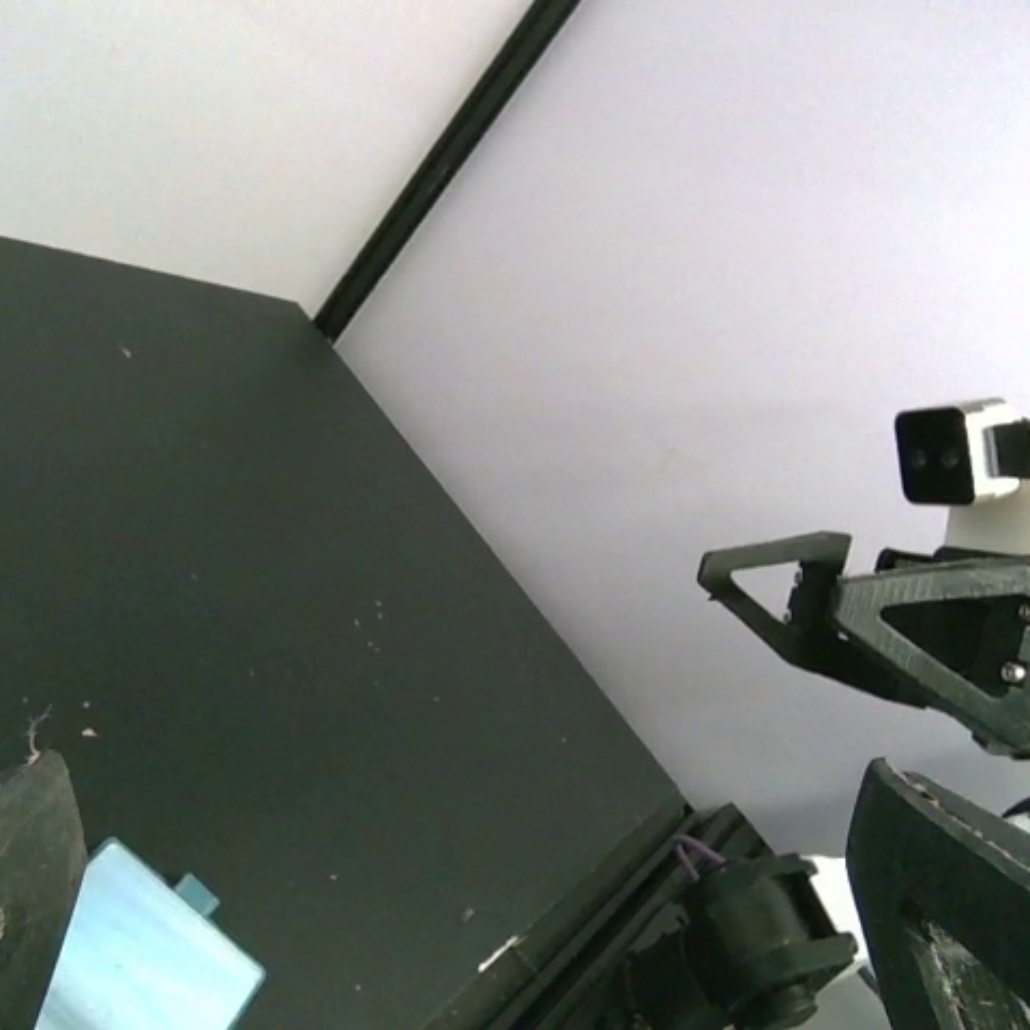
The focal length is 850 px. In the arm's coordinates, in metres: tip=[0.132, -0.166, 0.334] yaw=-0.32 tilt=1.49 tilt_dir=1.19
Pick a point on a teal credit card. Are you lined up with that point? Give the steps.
Teal credit card: pixel (146, 964)
Going straight down, the gripper lands: below the picture
Error right in the picture ≈ 0.057 m
Error up in the picture ≈ 0.148 m
Picture right, in the arm's axes = (cos(yaw), sin(yaw)) = (cos(-0.32), sin(-0.32)) = (0.949, -0.315)
Picture up, in the arm's axes = (-sin(yaw), cos(yaw)) = (0.315, 0.949)
Move = error right × picture right + error up × picture up = 0.057 × (0.949, -0.315) + 0.148 × (0.315, 0.949) = (0.101, 0.122) m
Target = tip + move = (0.132, -0.166) + (0.101, 0.122) = (0.233, -0.044) m
Distance to move = √(0.101² + 0.122²) = 0.158 m
Lined up (within 0.02 m)? 0.158 ≥ 0.02, so no
